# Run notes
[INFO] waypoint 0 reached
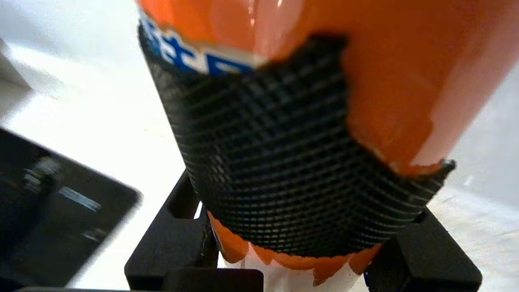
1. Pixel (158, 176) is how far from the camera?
It's roughly 9.6 inches from the lens.
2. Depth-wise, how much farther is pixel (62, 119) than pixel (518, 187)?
Estimated 4.6 inches.
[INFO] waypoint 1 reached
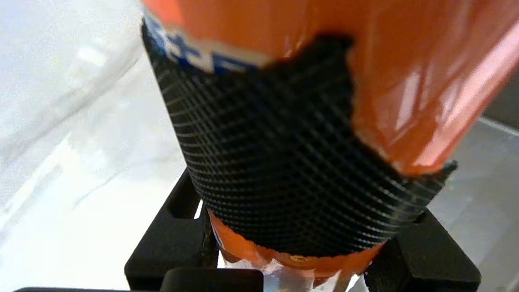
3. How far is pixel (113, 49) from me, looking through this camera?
Looks like 15.7 inches.
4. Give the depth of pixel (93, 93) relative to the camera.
15.8 inches from the camera.
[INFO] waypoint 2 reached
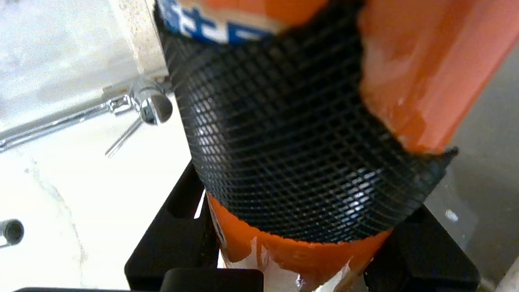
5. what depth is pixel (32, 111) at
It's roughly 16.8 inches from the lens.
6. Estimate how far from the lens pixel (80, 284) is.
About 23.7 inches.
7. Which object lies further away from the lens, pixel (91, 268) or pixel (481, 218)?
Pixel (91, 268) is the farther one.
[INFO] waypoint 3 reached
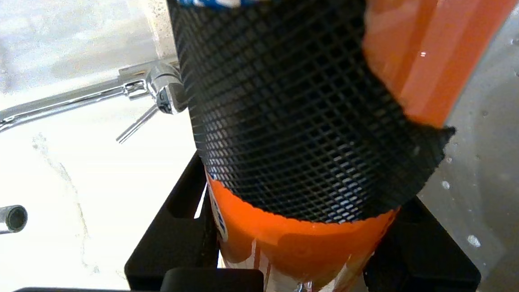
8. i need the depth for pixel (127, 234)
It's about 24.1 inches away.
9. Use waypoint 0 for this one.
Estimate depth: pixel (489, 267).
It's about 6.8 inches away.
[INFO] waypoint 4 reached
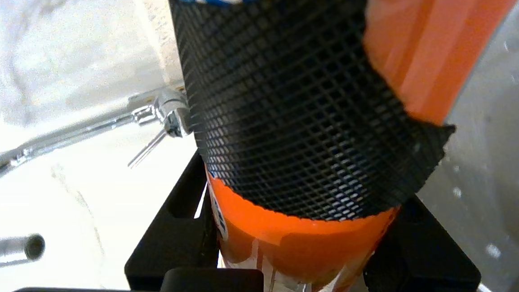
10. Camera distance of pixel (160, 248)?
About 3.1 inches from the camera.
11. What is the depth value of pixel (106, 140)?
About 18.7 inches.
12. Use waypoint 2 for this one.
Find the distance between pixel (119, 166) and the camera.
Close to 20.6 inches.
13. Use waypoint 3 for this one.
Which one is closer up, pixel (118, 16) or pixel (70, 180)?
Should be pixel (118, 16).
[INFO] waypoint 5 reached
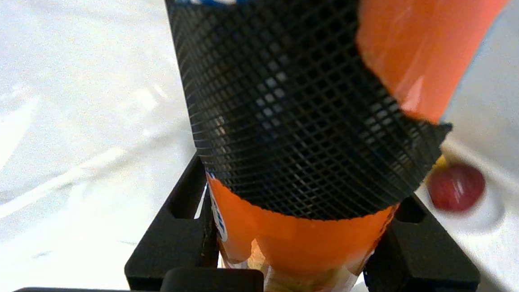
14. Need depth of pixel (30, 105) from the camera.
It's 16.2 inches away.
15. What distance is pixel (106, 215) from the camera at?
Its depth is about 18.6 inches.
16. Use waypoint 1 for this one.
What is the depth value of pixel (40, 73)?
That's 14.4 inches.
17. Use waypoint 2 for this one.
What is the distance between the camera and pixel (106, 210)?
21.8 inches, roughly.
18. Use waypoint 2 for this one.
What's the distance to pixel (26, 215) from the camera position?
Around 19.7 inches.
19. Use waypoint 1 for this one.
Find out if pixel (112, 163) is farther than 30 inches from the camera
No
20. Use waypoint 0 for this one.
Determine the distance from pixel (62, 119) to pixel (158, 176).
They're about 5.2 inches apart.
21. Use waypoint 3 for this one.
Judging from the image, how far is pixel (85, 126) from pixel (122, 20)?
7.0 inches
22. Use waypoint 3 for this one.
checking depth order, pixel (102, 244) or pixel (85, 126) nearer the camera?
Pixel (85, 126) is nearer the lens.
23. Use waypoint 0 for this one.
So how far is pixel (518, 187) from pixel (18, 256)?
About 12.6 inches, straight-line.
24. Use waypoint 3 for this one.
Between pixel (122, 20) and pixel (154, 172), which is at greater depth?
Pixel (154, 172).
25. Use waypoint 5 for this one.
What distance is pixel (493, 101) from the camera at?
Roughly 16.3 inches from the viewpoint.
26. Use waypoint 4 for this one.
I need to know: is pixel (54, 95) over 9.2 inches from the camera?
Yes
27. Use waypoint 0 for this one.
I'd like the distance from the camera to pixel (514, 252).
I'd estimate 6.8 inches.
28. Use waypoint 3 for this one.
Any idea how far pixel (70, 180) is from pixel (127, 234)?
They're about 6.9 inches apart.
